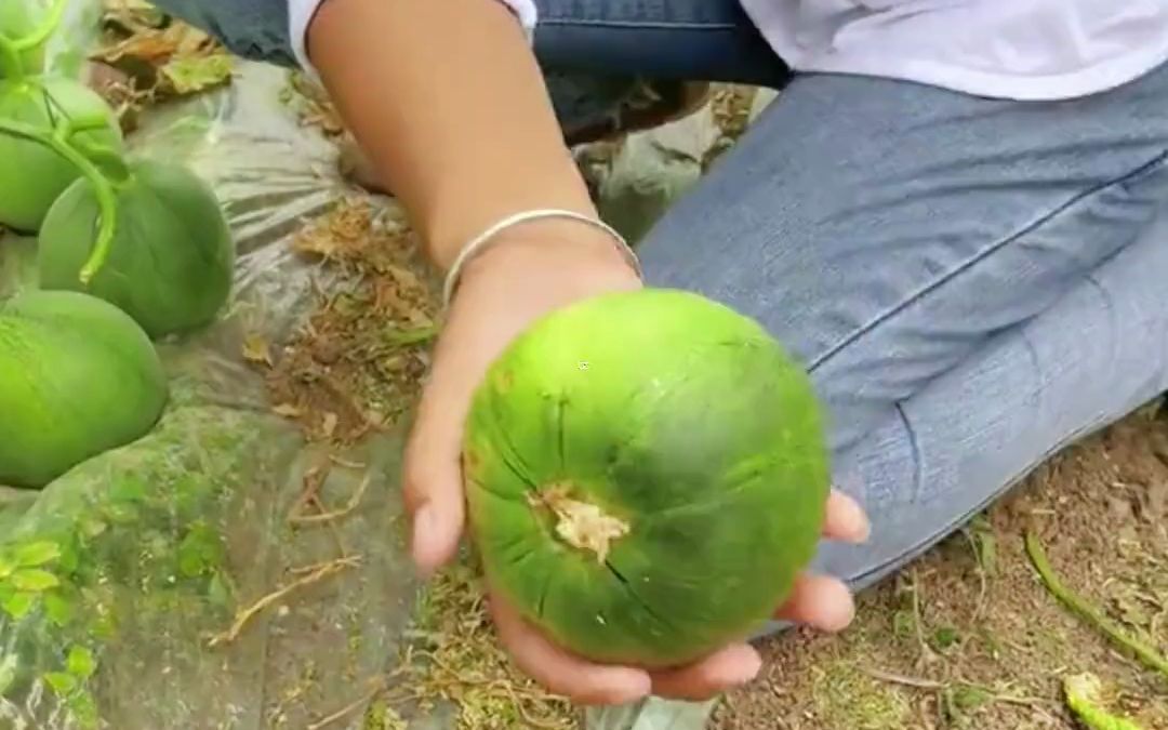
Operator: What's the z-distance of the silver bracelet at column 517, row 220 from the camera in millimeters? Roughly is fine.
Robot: around 840 millimeters
